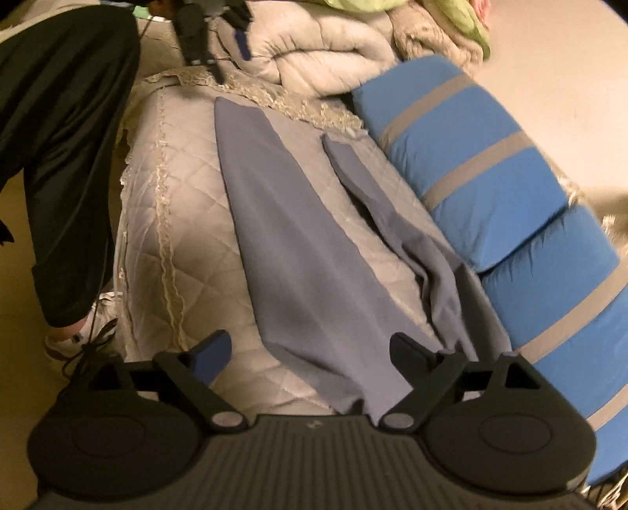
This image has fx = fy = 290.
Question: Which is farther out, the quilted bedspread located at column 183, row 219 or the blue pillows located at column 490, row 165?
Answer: the blue pillows

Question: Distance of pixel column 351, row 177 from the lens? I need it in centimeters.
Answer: 47.6 cm

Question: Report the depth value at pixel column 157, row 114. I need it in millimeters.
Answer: 336 mm

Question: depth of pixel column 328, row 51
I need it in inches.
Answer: 23.6 in

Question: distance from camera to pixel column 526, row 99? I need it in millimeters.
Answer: 690 mm

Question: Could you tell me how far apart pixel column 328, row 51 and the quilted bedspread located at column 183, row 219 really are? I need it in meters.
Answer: 0.638 m

